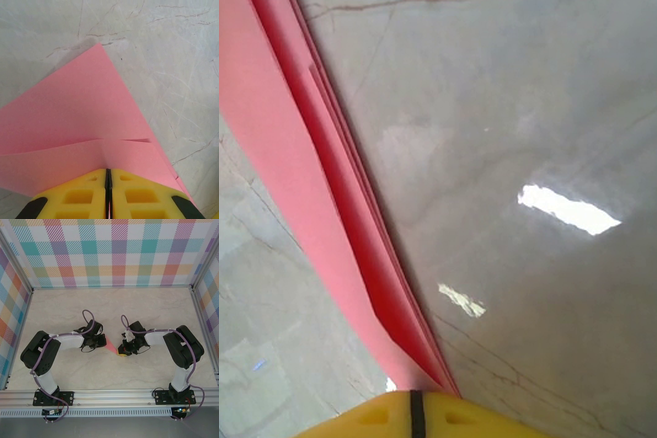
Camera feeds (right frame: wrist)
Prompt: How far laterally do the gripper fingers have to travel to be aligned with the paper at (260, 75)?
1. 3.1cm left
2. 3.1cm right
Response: 1

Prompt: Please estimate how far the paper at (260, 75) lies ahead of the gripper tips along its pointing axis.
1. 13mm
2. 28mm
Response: 2

